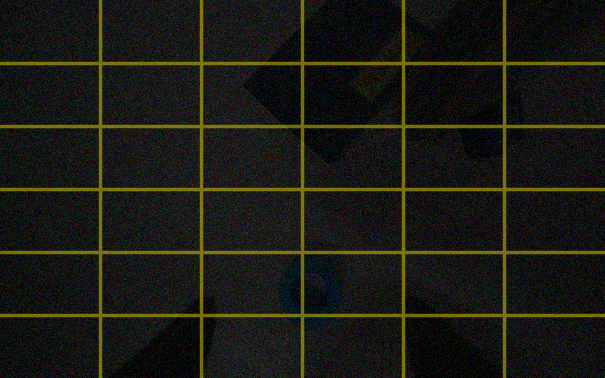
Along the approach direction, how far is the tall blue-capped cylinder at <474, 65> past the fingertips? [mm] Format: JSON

{"answer_mm": 85}

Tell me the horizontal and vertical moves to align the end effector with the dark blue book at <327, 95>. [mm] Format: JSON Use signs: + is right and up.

{"right_mm": 23, "up_mm": 69}

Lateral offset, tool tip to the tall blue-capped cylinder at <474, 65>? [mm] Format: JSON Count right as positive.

{"right_mm": 103}

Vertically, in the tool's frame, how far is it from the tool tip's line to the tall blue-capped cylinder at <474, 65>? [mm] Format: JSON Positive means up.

{"up_mm": 92}

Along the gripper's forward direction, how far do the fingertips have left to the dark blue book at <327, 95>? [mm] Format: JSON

{"answer_mm": 182}

